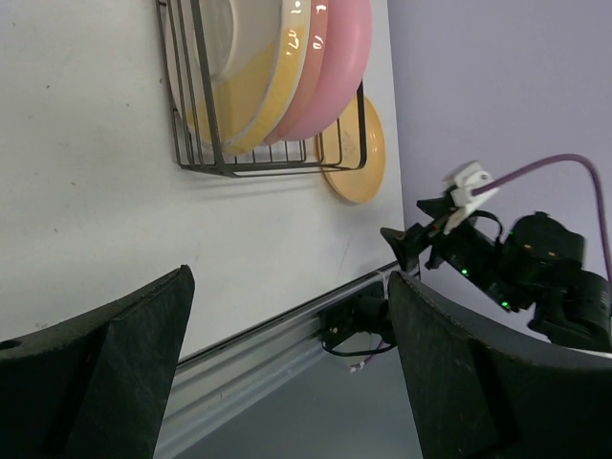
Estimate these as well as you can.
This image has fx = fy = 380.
From where the picture was taken, the spot at pixel (x=316, y=338) is about sixty-two centimetres away.
The spot at pixel (x=454, y=194) lies at a distance from the spot at pixel (x=410, y=149) of about forty-nine centimetres.
The camera sees the spot at pixel (x=569, y=122) at a depth of sixty-seven centimetres.
